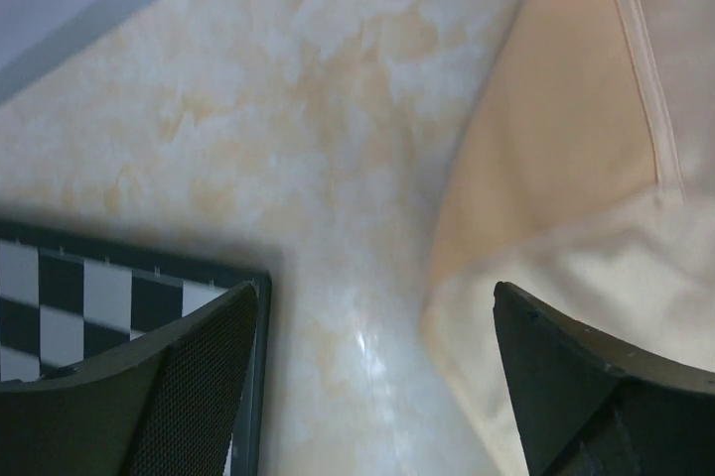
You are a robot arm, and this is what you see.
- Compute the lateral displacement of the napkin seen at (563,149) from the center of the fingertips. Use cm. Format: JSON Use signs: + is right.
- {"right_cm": 8.1}
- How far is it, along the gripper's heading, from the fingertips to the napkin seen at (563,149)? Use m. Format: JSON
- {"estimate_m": 0.067}
